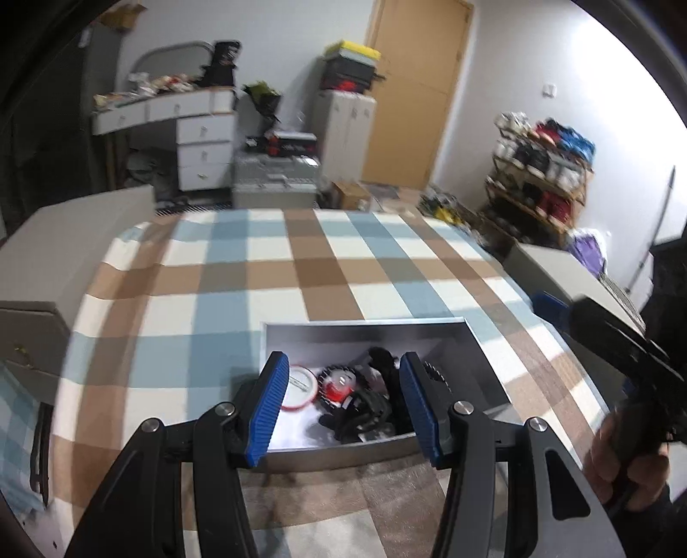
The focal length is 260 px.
Which has the larger distance to the camera, the smooth grey card box @ <387, 451> or the checked cloth @ <266, 275>?

The checked cloth.

In terms of depth, which comes first from the camera: the surface at <459, 367> or the surface at <539, 345>?

The surface at <459, 367>.

What's the range from the camera to the surface at <403, 153> in m?

2.033 metres.

The smooth grey card box @ <387, 451> and the checked cloth @ <266, 275>: distance in m?

0.249 metres.

Which is closer to where the photo was taken from, the surface at <501, 159> or the surface at <132, 320>?

The surface at <132, 320>.

Find the depth of the surface at <166, 166>. In m, please.

1.303 metres.

Check: the surface at <515, 303> nearer than 0.58 metres to camera? Yes or no?

Yes.

